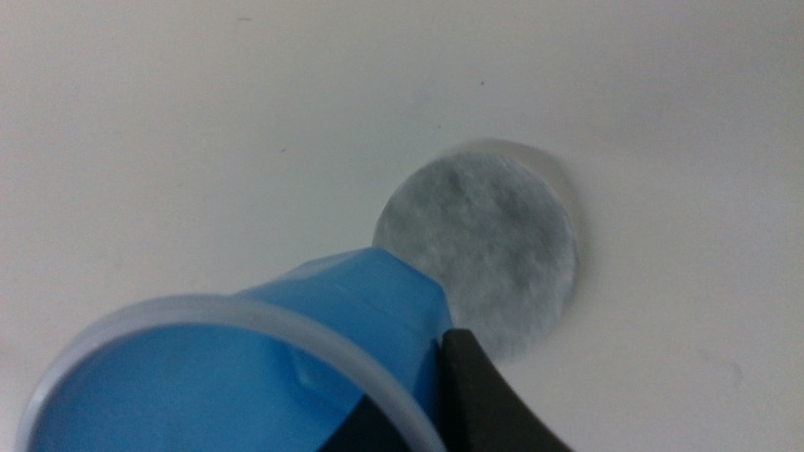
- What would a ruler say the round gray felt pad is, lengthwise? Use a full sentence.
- The true length of the round gray felt pad, not its pixel size, is 8.7cm.
